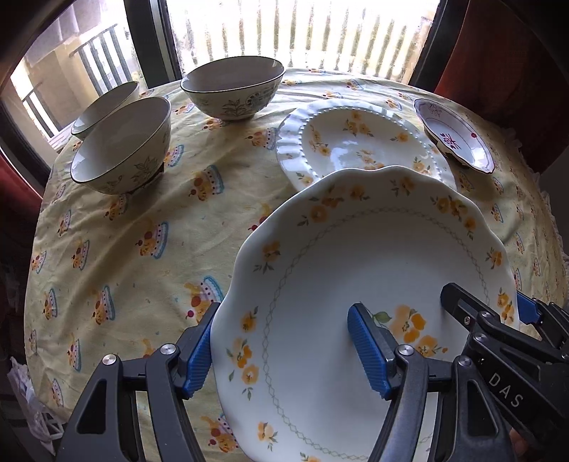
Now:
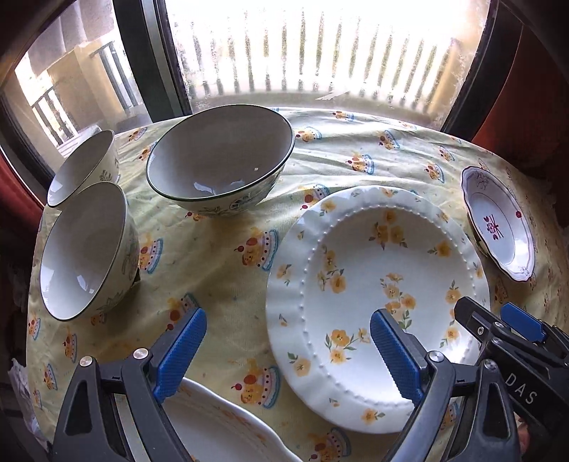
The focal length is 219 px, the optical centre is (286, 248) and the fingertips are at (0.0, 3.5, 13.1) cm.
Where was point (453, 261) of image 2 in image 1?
[412, 145]
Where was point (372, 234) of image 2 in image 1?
[345, 126]
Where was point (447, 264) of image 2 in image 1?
[407, 147]
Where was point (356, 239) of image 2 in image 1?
[333, 128]
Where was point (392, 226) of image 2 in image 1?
[359, 123]
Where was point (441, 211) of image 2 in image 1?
[396, 114]
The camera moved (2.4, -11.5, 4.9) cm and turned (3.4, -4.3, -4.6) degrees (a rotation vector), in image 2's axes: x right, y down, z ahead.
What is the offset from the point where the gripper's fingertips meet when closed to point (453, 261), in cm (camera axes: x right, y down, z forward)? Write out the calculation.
In image 1: (412, 145)
Lens distortion: too large to triangulate
Depth ≈ 16.1 cm
Right of the camera ≈ 15.7 cm
Down from the camera ≈ 1.2 cm
Offset = (right, down, depth) - fingertips = (15.7, 1.2, 16.1) - (0.0, 3.5, 13.1) = (15.7, -2.3, 3.0) cm
Between the fingers? no
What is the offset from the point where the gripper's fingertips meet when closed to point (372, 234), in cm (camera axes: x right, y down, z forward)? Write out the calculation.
In image 1: (345, 126)
Lens distortion: too large to triangulate
Depth ≈ 18.2 cm
Right of the camera ≈ 7.5 cm
Down from the camera ≈ -1.2 cm
Offset = (right, down, depth) - fingertips = (7.5, -1.2, 18.2) - (0.0, 3.5, 13.1) = (7.5, -4.7, 5.1) cm
Between the fingers? no
